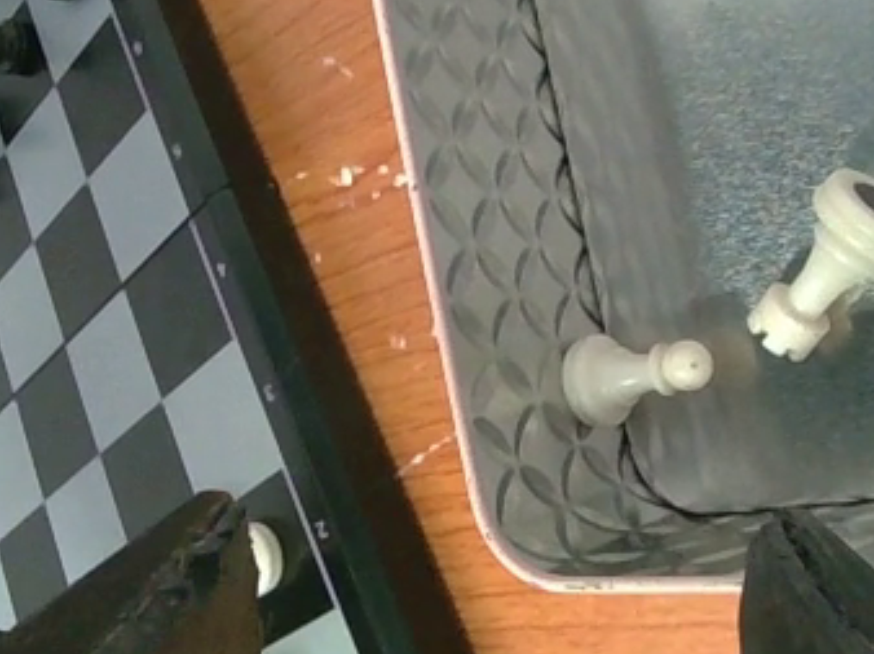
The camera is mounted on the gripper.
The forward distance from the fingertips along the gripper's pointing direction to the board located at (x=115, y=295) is 5.8 inches.
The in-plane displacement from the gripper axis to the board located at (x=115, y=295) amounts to 4.0 inches to the left and 2.7 inches down.
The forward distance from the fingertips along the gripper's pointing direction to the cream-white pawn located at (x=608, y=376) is 2.6 inches.
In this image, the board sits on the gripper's left.
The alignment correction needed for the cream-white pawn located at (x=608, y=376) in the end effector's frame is 0.6 inches to the right and 1.2 inches down.
